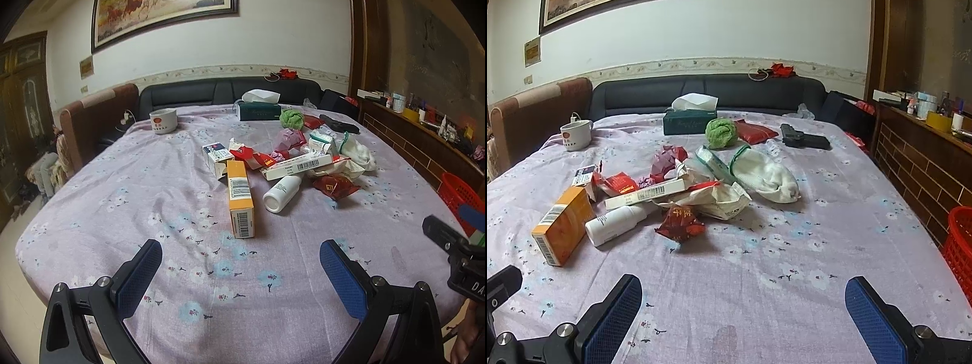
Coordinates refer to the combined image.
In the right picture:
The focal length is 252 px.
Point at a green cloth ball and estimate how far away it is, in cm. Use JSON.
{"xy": [721, 132], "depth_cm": 52.5}
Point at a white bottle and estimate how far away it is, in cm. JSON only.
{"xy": [617, 224], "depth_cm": 26.6}
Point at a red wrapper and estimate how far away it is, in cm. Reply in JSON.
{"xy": [679, 225], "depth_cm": 25.2}
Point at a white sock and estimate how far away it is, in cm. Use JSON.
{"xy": [767, 176], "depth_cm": 34.2}
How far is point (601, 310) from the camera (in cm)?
7.6
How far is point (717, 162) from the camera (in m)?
0.34
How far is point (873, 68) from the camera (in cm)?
130.7
